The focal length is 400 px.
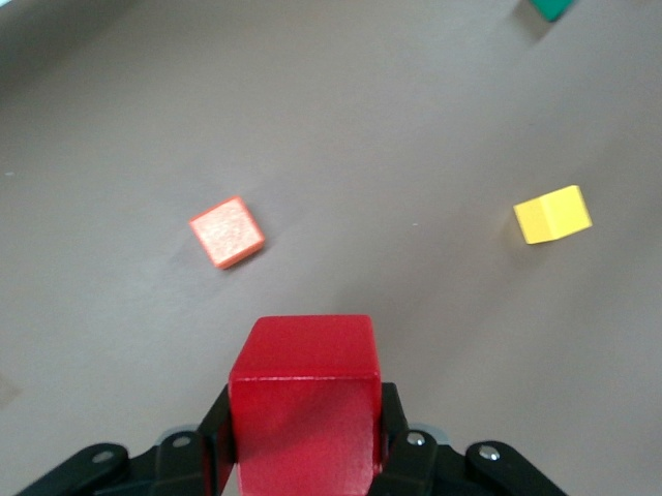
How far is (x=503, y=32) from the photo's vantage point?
0.50m

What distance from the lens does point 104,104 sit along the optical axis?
399mm

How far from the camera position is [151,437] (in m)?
0.38

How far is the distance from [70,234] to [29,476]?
0.22 metres

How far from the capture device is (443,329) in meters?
0.45

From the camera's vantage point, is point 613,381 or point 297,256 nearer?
point 297,256

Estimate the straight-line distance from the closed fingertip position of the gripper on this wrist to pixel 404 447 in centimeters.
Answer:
6.2

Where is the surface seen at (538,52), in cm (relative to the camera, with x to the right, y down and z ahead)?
(26.2, -25.8, 51.0)

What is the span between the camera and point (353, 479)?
0.438ft

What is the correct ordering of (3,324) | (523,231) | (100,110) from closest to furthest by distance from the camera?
1. (3,324)
2. (100,110)
3. (523,231)

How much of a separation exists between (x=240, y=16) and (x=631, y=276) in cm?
56.8

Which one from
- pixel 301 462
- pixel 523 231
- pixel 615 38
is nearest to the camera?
pixel 301 462

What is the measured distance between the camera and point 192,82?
419 mm

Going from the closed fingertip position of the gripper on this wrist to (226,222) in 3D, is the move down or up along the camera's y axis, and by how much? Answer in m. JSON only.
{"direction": "up", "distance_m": 0.089}

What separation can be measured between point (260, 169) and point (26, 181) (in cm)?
22.0

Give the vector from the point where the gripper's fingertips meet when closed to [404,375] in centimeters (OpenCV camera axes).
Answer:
(8.7, 7.1, 26.9)

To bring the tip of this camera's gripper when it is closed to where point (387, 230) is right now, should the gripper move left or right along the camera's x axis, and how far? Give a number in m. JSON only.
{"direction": "right", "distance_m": 0.070}

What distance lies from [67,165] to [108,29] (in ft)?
0.49

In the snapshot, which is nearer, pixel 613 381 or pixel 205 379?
pixel 205 379

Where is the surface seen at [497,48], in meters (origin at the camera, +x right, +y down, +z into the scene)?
(0.204, -0.257, 0.498)

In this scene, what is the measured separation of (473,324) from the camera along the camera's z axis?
17.95 inches

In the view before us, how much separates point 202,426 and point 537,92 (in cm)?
55.0

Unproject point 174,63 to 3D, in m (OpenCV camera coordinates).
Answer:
(-0.168, -0.198, 0.417)

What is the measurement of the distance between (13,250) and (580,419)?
2.074 ft

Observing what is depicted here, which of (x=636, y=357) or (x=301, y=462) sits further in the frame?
(x=636, y=357)

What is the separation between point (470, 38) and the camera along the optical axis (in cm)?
49.4

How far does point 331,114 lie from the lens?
0.45 m
